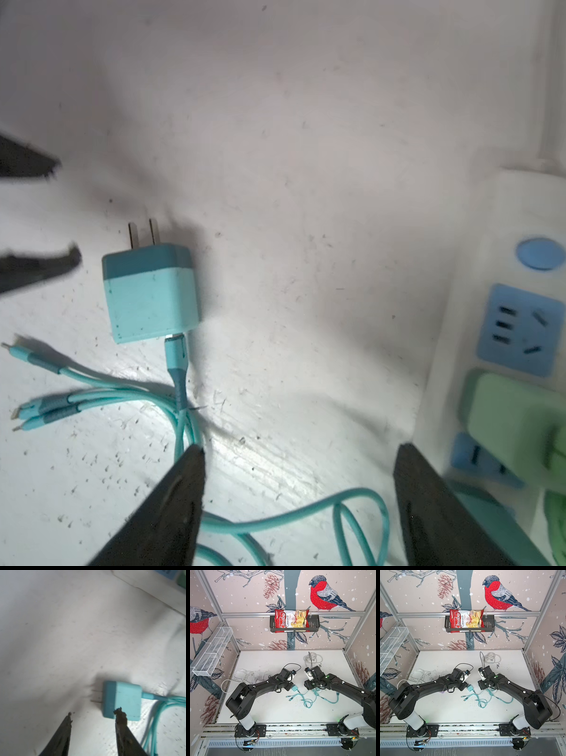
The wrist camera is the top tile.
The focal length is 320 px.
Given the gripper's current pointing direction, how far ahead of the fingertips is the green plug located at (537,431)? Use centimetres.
0.8
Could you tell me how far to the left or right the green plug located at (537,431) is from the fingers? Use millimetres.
77 to the right
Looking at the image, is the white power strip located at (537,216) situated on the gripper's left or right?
right
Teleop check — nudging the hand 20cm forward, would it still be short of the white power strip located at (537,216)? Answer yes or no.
no
